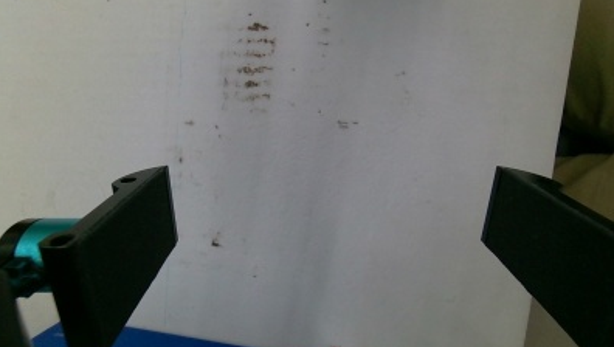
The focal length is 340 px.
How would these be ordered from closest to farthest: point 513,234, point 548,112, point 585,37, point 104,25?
point 513,234
point 548,112
point 104,25
point 585,37

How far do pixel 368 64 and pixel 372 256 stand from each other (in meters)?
0.152

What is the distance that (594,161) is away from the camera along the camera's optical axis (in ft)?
1.352

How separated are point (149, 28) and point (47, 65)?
0.098 metres

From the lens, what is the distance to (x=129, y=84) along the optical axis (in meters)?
0.278

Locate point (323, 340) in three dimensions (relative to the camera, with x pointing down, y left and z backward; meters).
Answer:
(0.138, -0.013, -0.279)

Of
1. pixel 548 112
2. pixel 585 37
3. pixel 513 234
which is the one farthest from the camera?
pixel 585 37

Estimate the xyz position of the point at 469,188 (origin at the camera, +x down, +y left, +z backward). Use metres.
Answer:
(0.011, -0.126, -0.263)

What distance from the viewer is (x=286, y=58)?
26.7 centimetres

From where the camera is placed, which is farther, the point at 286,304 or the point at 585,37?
the point at 585,37

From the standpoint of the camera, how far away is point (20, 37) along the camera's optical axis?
0.282 meters

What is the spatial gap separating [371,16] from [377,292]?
21.8 cm

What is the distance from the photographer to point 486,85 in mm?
257

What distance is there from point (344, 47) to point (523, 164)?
6.46 inches

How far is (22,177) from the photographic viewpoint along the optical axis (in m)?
0.291

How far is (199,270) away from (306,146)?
0.454 ft

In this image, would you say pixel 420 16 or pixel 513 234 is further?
pixel 420 16

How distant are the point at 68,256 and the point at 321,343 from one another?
25.8 centimetres

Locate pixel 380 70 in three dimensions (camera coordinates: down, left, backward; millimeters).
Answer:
(-80, -57, -262)

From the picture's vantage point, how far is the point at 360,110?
0.870ft

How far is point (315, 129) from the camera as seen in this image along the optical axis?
0.269m

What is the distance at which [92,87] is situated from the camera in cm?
28.0

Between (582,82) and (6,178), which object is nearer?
(6,178)
